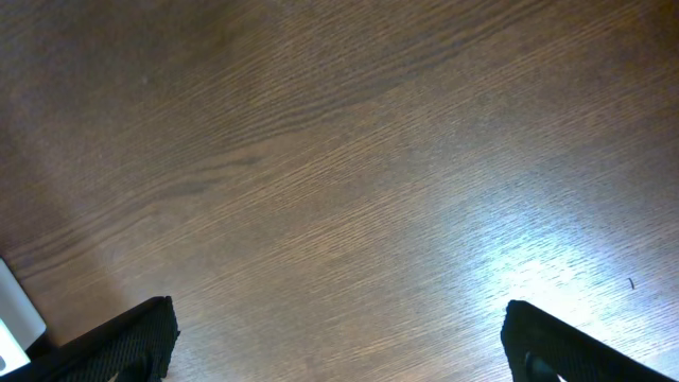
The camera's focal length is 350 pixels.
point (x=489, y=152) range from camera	26.2 cm.
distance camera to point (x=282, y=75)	26.1 cm.
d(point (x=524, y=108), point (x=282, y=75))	18.3 cm.
